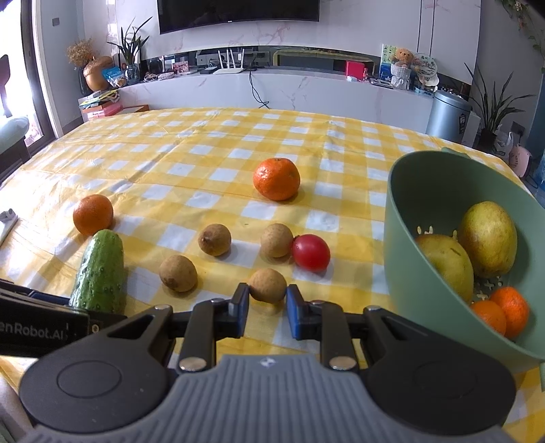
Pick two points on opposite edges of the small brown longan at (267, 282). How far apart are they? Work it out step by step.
Real size ≈ 2.0 cm
Edges: (263, 302), (271, 268)
Size in the image = √((271 - 263)² + (302 - 268)²) = 35 px
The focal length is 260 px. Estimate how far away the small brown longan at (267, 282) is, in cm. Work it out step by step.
Depth = focal length × real size / size in the image = 260 × 2.0 / 35 = 14.9 cm
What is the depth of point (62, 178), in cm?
32.1
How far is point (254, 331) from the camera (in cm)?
15.7
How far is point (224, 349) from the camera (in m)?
0.15
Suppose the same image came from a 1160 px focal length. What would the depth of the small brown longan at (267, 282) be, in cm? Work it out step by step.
Depth = focal length × real size / size in the image = 1160 × 2.0 / 35 = 66.3 cm
